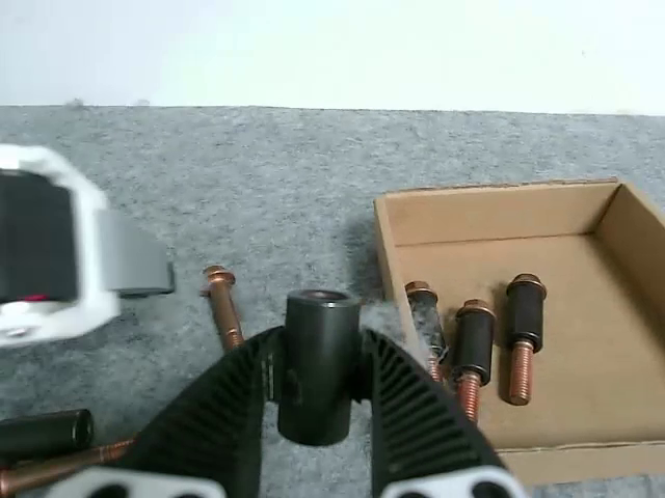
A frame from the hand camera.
Which is nearer to us in this shot, the upright black sleeve at <316, 368> or the cardboard box at <488, 214>?
Answer: The upright black sleeve
I'm curious how wide the upright black sleeve at <316, 368> is.
Answer: About 1.9 cm
Estimate the actual length of the upright black sleeve at <316, 368>.
Answer: About 3.9 cm
